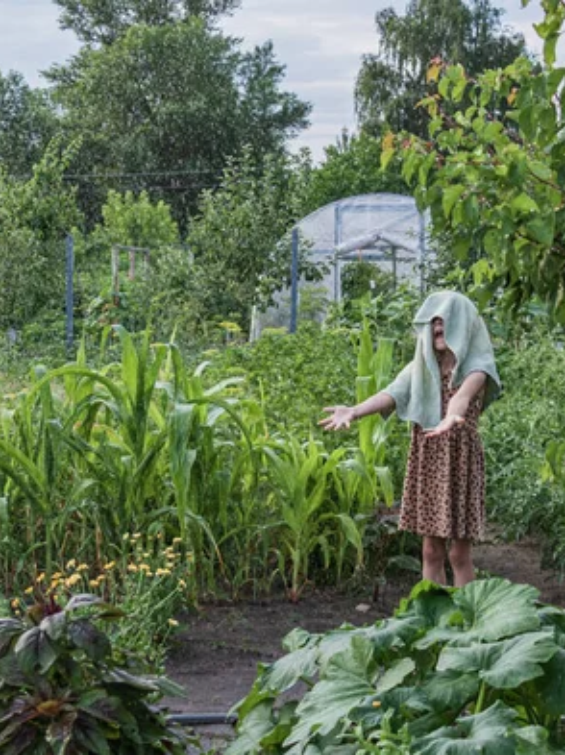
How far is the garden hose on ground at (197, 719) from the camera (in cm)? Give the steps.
Edge pixels: (167, 720), (235, 718)
True size ≈ 15.7 cm
Size in pixels = √((235 - 167)² + (720 - 718)²) = 68 px
Focal length ≈ 1280 px
Distance from the camera = focal length × true size / size in pixels = 1280 × 15.7 / 68 = 295.5 cm
